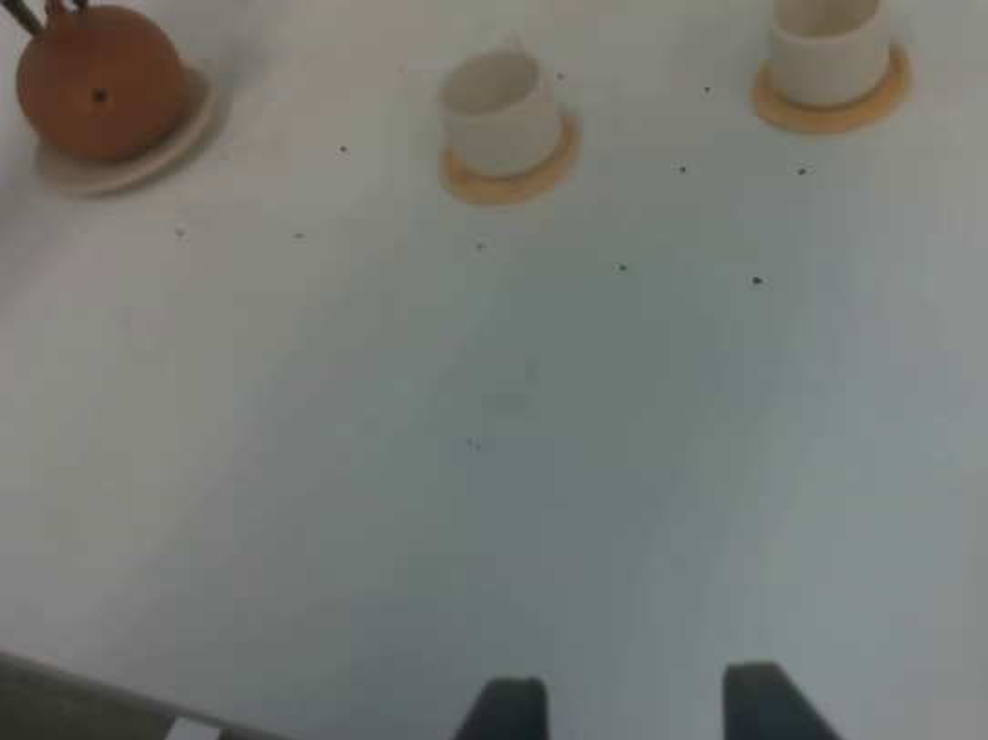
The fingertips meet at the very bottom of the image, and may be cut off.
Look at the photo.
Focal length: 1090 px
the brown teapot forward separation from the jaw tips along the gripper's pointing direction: 36.6 centimeters
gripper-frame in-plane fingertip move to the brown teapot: left 19.4 centimeters, then up 4.2 centimeters
